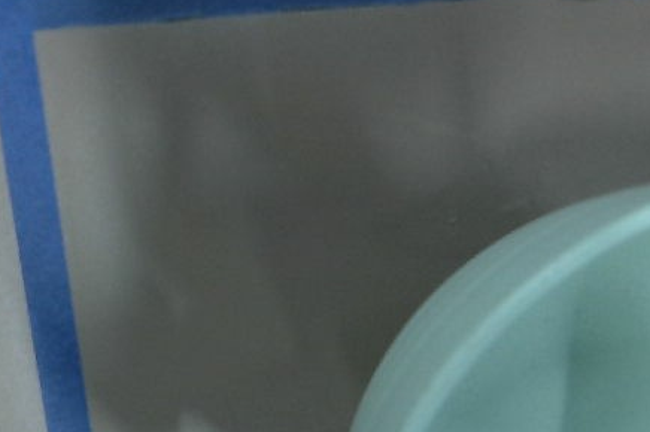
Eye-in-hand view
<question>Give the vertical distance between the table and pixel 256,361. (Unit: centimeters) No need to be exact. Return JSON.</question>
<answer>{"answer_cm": 0}</answer>
